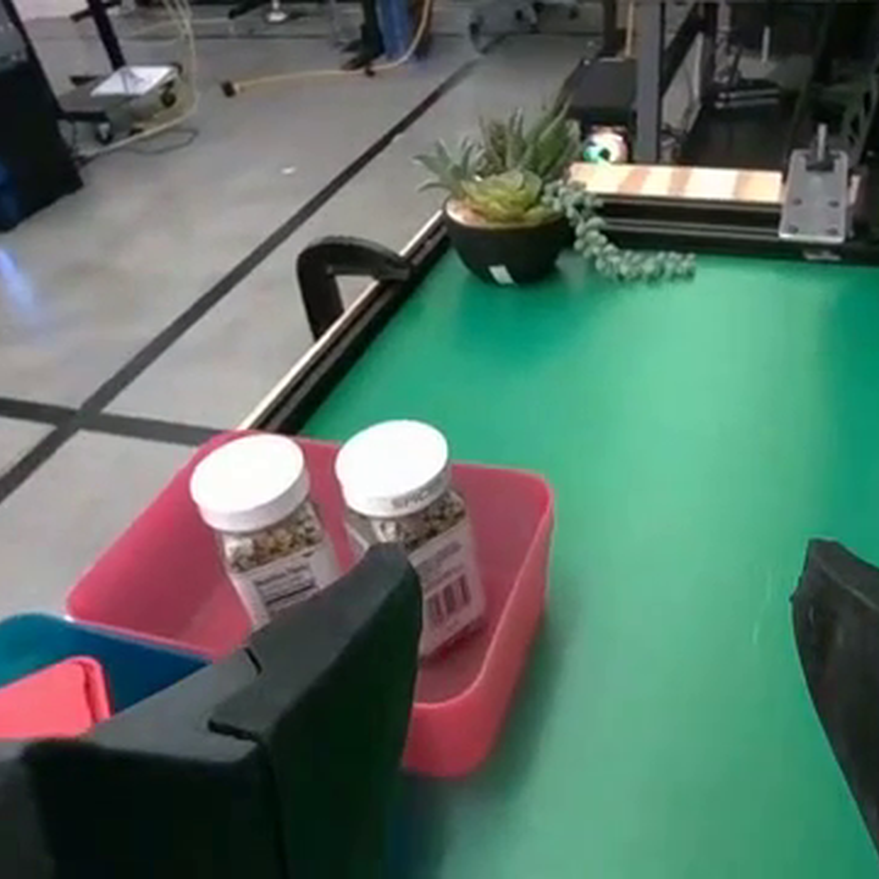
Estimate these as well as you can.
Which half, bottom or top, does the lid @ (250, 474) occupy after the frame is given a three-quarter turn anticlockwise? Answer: top
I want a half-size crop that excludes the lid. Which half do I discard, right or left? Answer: left
